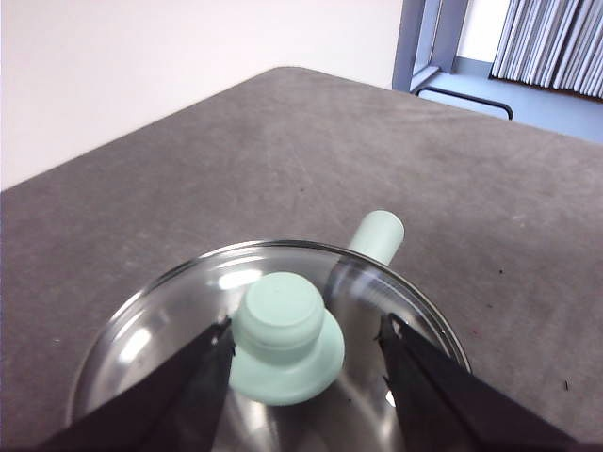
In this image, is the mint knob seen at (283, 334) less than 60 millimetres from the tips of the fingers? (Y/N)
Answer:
Y
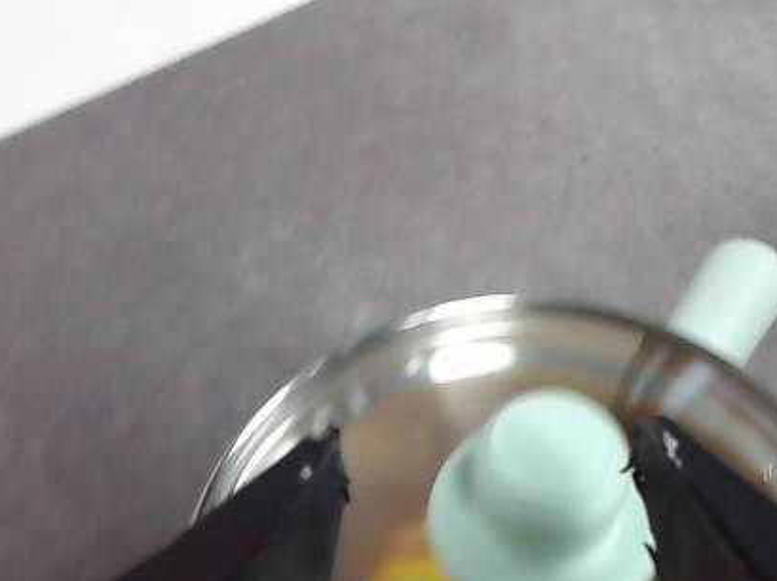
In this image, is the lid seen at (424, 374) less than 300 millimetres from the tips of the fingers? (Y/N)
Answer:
Y
